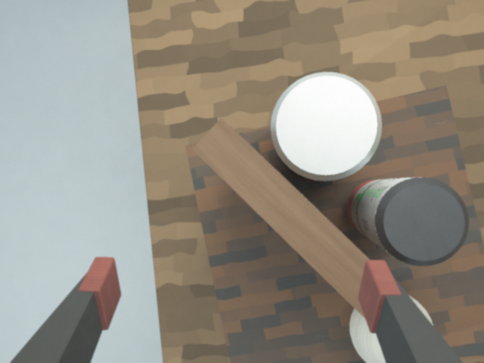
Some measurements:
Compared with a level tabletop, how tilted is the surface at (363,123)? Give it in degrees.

0 deg

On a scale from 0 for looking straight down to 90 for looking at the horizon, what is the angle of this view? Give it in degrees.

8 deg

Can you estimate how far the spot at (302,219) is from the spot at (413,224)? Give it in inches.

2.6 inches

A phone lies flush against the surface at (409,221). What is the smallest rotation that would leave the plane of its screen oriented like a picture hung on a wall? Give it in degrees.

90 deg

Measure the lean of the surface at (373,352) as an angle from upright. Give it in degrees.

52 deg

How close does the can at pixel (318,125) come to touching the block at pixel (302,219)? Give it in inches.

0.3 inches

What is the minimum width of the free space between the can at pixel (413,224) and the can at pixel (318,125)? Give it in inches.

0.7 inches

